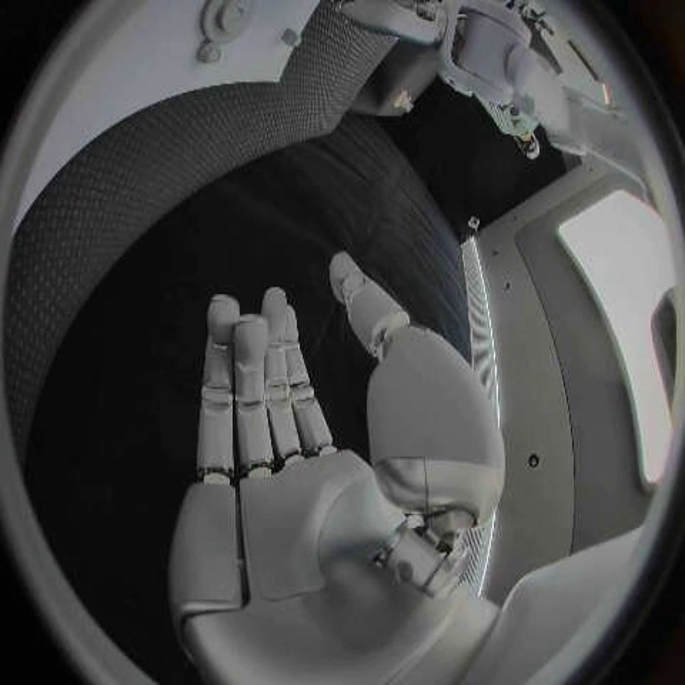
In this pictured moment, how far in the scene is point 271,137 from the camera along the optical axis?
307mm

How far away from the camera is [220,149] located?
21.2cm

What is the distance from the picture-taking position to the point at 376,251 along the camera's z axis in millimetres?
1112

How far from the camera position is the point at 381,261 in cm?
112.7

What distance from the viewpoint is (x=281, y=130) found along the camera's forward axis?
31.4 centimetres

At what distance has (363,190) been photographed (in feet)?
3.836
